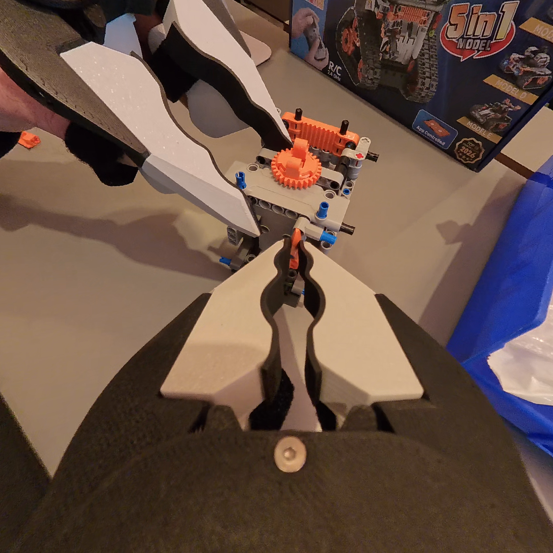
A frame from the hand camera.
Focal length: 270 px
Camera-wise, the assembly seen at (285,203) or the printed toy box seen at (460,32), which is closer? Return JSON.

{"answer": "assembly"}

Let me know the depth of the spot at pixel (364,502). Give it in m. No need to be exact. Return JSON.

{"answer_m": 0.04}

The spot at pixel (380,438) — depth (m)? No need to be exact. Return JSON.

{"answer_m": 0.05}

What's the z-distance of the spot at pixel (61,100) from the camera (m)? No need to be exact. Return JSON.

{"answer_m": 0.10}

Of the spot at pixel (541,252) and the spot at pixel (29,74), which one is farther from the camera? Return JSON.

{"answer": "spot at pixel (541,252)"}

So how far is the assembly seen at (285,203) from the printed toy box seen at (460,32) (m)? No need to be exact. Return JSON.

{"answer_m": 0.26}

